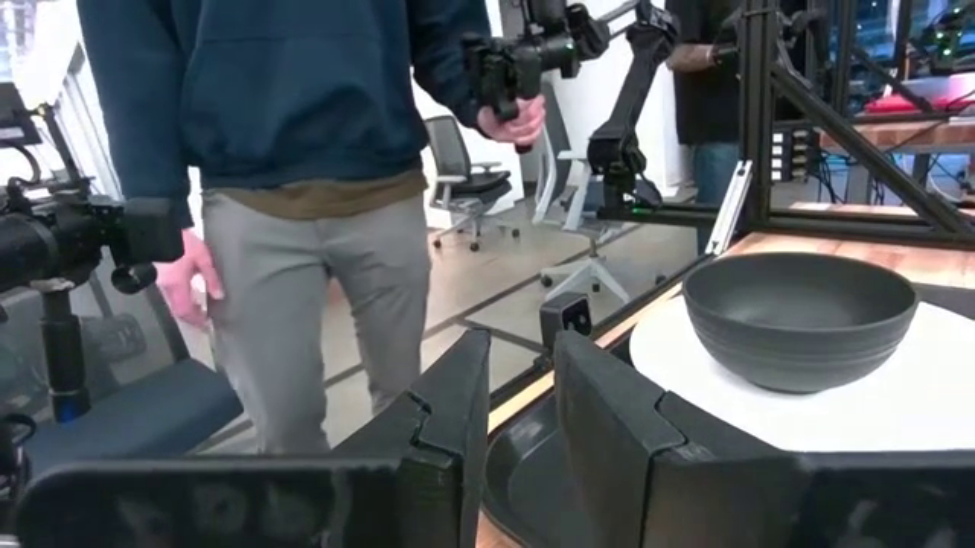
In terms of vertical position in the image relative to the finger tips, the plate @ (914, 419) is further down.
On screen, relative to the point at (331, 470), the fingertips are higher.
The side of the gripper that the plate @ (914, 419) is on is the right.
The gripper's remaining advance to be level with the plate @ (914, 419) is 0.181 m.
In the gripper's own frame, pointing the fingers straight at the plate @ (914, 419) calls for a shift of 0.280 m to the right and 0.153 m down.
